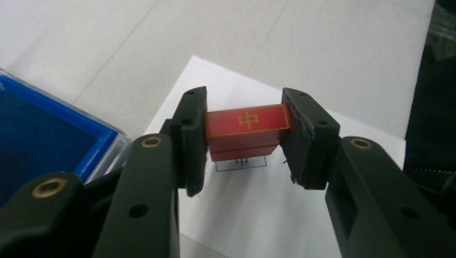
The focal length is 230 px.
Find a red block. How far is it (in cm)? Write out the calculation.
Position in the image: (245, 131)
Edges: (206, 137), (289, 127)
Apparent size = √((289 - 206)² + (137 - 127)²) = 84 px
Actual size ≈ 3.5 cm
Distance from the camera = focal length · actual size / apparent size = 230 · 3.5 / 84 = 9.6 cm
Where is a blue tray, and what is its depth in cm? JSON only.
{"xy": [54, 141], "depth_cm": 12.6}
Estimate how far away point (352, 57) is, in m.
0.166
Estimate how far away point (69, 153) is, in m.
0.123
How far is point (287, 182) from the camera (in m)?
0.133
